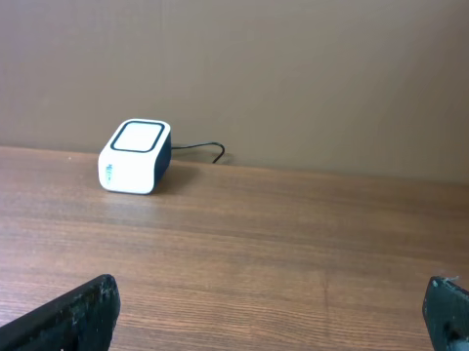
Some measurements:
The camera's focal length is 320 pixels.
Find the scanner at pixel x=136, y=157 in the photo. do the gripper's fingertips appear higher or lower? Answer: Lower.
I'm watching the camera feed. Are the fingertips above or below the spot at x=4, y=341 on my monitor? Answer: Above.
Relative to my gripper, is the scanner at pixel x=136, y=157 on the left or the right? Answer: Left.
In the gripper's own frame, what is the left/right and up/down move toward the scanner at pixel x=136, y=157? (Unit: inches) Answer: Left by 8.3 inches and down by 4.2 inches.
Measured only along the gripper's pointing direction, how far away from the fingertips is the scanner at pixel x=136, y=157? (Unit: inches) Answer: About 15.0 inches.
